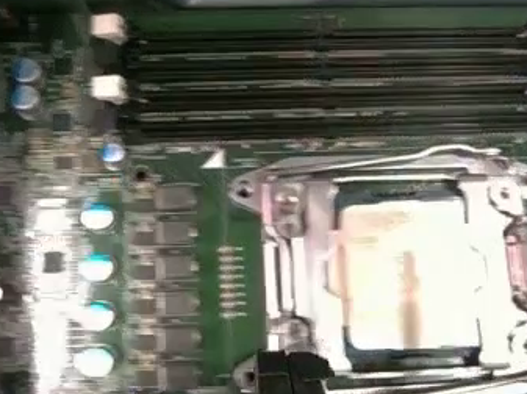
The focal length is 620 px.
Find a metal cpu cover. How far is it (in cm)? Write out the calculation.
Location: (401, 265)
Edges: (393, 156), (410, 371)
Apparent size = √((410 − 393)² + (371 − 156)²) = 216 px
Physical size ≈ 6.5 cm
Depth = focal length × physical size / apparent size = 620 × 6.5 / 216 = 18.7 cm
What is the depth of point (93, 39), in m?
0.19
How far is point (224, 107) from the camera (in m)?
0.20
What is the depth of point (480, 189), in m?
0.20
